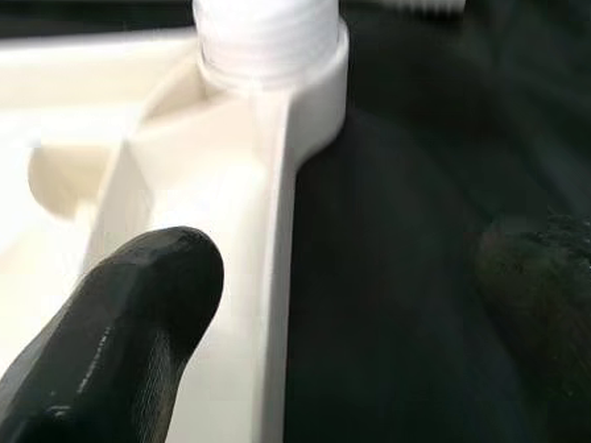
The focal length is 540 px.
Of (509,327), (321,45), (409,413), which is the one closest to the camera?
(509,327)

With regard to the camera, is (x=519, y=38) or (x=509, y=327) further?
(x=519, y=38)

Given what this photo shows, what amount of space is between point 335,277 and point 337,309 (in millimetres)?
12

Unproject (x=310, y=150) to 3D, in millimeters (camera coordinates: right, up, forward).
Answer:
(6, 28, 207)

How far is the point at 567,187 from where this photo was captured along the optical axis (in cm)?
18.6

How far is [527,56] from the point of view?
234mm

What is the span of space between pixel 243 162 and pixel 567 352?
14.1 cm

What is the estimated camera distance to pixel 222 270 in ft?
0.338

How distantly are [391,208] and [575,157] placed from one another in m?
0.073

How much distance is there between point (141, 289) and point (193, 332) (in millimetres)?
19

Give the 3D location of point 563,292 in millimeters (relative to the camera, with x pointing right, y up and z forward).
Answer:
(36, -10, 72)

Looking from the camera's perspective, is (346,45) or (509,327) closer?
(509,327)

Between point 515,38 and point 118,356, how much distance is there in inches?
9.48

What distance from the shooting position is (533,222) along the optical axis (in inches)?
3.56

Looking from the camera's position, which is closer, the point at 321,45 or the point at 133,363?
the point at 133,363

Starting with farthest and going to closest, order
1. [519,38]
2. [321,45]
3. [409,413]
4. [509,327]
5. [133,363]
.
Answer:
[519,38] > [321,45] > [409,413] > [509,327] > [133,363]

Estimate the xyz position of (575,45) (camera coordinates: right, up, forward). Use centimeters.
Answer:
(12.7, 8.0, 23.7)

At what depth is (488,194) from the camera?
0.187 meters

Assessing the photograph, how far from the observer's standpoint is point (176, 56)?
20.6 cm

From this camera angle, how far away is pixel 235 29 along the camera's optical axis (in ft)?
0.583

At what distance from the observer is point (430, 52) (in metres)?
0.243

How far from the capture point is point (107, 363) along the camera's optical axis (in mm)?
61

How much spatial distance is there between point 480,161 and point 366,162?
4.2 centimetres
